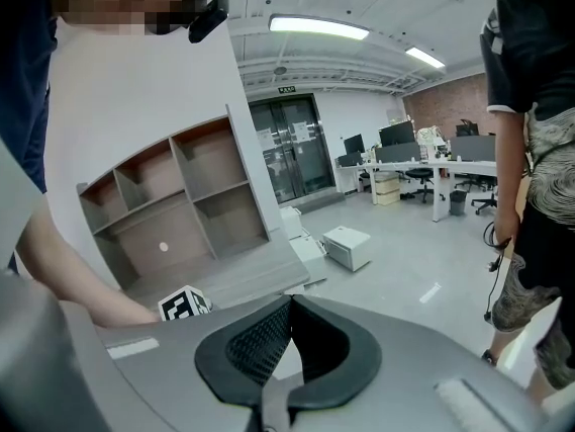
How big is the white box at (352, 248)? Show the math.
Physical size ≈ 49.1 cm
Opposite edges: (323, 234), (369, 257)
Size in pixels = √((369 - 323)² + (257 - 234)²) = 51 px
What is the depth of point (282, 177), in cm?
347.5
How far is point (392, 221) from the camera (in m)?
2.011
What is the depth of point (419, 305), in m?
0.787
